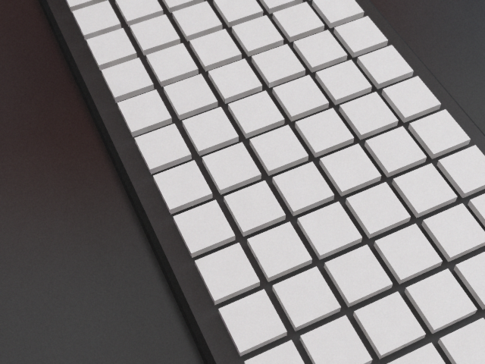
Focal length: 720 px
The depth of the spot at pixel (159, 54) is 29.2 centimeters.
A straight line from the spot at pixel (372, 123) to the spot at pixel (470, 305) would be 7.8 centimeters long.
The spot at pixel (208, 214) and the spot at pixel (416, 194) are 7.3 centimeters apart.
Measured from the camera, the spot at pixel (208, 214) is 24.7 centimeters away.
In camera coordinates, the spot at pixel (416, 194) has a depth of 25.1 centimeters.
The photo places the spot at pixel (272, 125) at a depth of 27.1 centimeters.
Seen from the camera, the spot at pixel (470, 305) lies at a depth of 22.7 centimeters.
